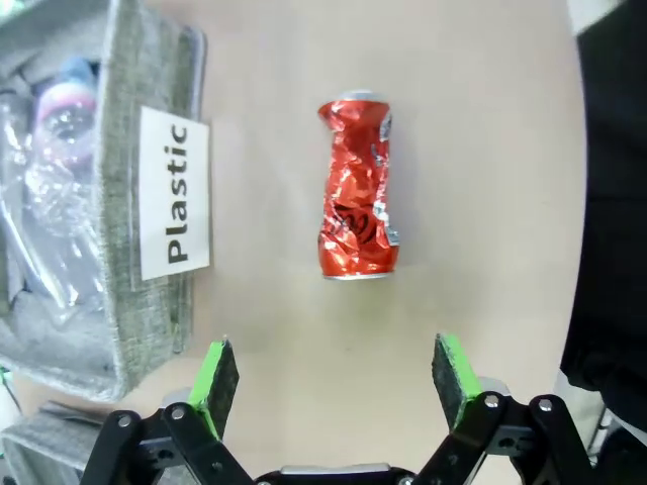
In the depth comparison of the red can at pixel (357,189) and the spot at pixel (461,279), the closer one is the red can at pixel (357,189).
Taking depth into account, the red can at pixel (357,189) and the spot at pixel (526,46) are eight inches apart.
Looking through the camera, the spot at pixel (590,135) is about ten inches away.
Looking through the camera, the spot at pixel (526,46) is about ten inches away.
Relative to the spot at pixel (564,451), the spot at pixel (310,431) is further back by nine inches.
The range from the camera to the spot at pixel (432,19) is ten inches.
